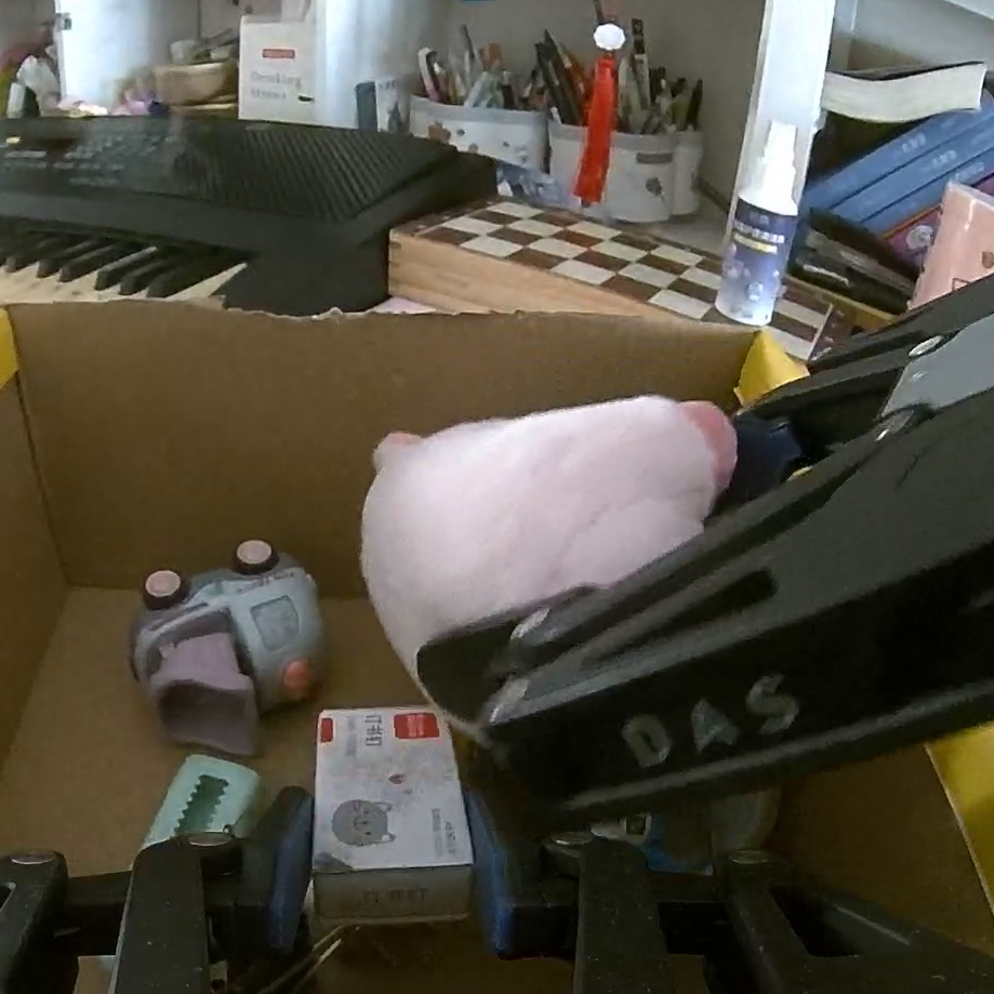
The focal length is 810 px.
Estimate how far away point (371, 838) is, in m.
0.134
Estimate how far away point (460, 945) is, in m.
0.203
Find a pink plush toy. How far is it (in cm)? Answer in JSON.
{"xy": [498, 514], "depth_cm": 15.0}
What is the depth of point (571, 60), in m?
0.619
